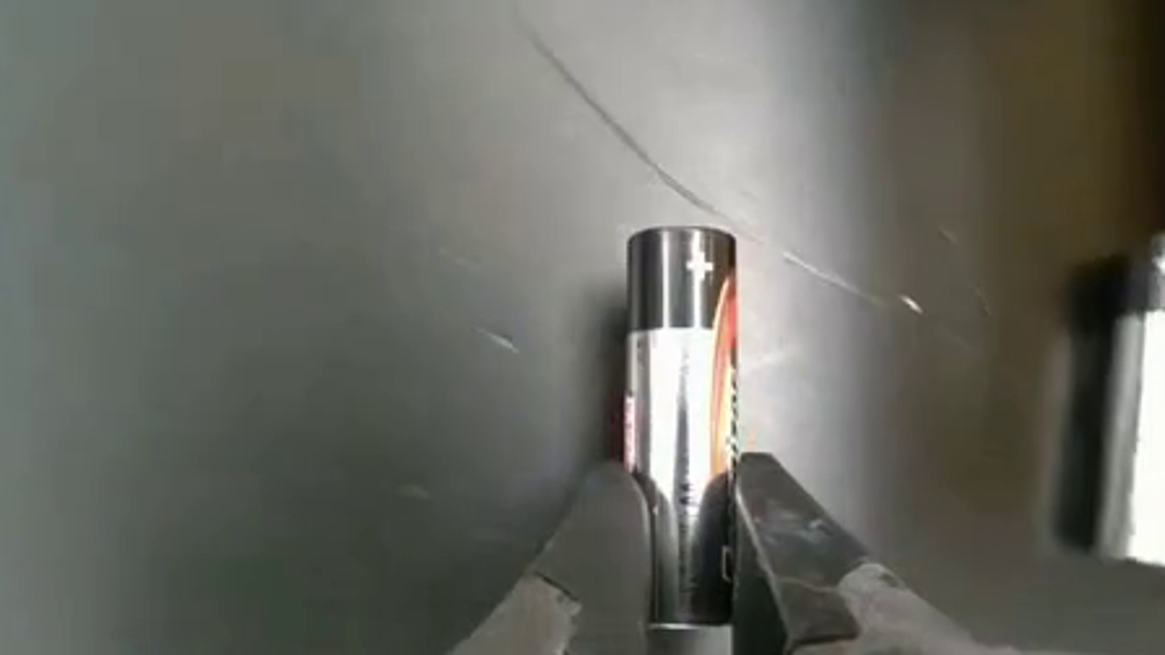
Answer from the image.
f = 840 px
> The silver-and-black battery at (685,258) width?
0.5 inches.
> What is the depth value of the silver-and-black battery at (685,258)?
4.2 inches.
